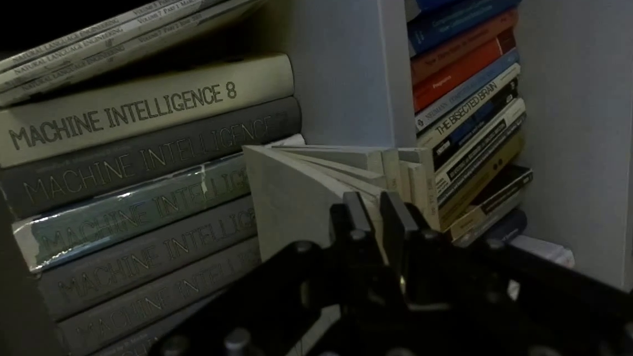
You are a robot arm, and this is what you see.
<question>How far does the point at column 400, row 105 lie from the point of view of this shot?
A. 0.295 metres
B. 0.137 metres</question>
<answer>A</answer>
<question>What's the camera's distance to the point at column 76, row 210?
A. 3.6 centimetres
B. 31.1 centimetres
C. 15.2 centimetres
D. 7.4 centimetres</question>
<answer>B</answer>
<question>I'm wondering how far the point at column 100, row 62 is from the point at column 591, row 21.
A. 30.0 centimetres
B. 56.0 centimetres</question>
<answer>B</answer>
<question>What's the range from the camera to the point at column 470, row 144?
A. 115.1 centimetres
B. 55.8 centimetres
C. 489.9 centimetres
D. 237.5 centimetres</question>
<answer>B</answer>
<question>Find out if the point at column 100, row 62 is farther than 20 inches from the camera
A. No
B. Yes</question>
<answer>A</answer>
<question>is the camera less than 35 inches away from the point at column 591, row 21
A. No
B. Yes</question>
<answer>B</answer>
